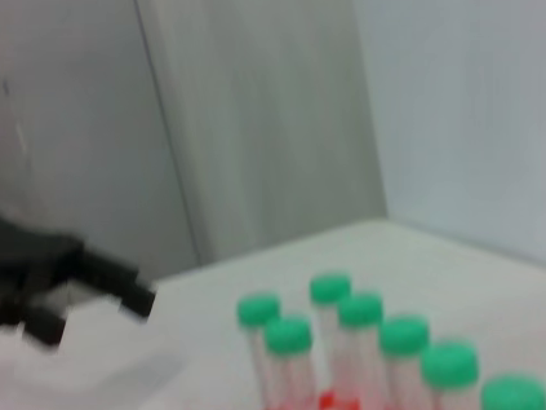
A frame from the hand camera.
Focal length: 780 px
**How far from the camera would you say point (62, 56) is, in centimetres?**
I'd say 190 centimetres.

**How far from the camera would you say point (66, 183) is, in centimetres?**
I'd say 193 centimetres.

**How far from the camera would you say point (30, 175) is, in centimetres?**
I'd say 190 centimetres.

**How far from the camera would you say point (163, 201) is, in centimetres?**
I'd say 202 centimetres.

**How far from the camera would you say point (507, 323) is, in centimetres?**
I'd say 59 centimetres.

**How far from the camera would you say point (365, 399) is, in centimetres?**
I'd say 37 centimetres.

